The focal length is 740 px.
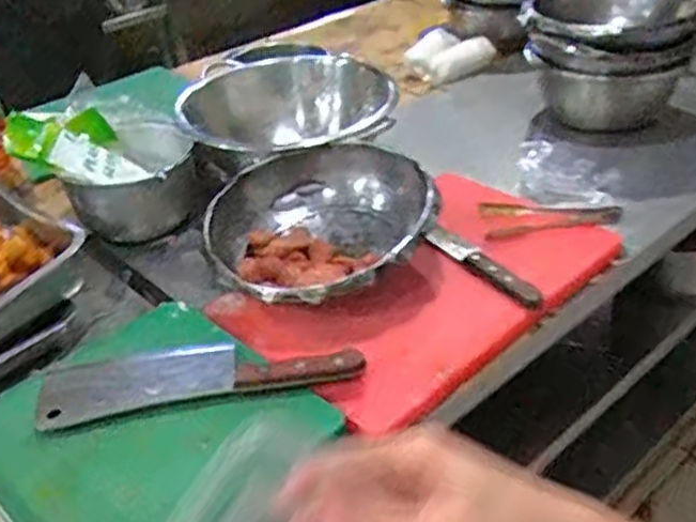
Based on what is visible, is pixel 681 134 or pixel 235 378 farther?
pixel 681 134

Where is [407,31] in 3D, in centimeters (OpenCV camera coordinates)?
(14.0, -53.6, 171.6)

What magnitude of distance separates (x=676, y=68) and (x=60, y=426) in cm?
113.3

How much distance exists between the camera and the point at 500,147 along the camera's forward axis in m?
1.36

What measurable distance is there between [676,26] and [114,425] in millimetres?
994

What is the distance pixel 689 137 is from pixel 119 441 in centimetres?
109.3

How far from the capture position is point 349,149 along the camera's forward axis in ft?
3.25

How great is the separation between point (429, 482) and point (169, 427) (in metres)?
0.43

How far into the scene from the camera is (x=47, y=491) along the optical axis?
2.237 ft

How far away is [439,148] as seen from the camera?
1.41m

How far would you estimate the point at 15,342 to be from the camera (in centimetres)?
84.1

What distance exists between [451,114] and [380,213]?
52.4 centimetres

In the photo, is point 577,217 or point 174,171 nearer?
point 577,217

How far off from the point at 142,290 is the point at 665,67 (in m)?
0.90

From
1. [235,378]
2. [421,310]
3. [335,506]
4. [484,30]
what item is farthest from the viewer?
[484,30]

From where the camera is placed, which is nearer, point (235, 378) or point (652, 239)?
point (235, 378)

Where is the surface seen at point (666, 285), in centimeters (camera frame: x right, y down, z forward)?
(65.6, 4.9, 149.1)

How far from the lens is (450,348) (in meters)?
0.77

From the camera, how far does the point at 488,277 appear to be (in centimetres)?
88.4

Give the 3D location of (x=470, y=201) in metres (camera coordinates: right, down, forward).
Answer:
(0.175, -0.085, 1.042)

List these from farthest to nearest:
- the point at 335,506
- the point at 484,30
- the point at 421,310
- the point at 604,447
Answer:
the point at 604,447 → the point at 484,30 → the point at 421,310 → the point at 335,506

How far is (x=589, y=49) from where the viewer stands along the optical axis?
114.8 cm

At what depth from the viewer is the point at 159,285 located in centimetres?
101.3
